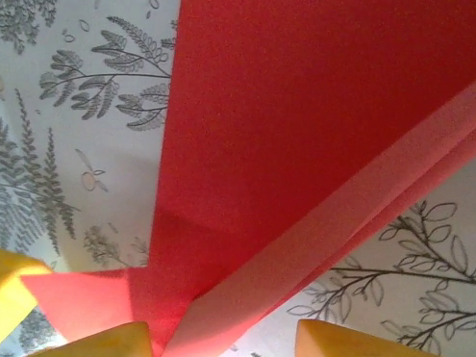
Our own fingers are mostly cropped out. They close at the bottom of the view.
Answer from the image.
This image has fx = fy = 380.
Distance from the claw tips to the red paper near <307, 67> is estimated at 6.9 centimetres.
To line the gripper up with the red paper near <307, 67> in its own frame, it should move 2.0 centimetres right and 6.2 centimetres up.
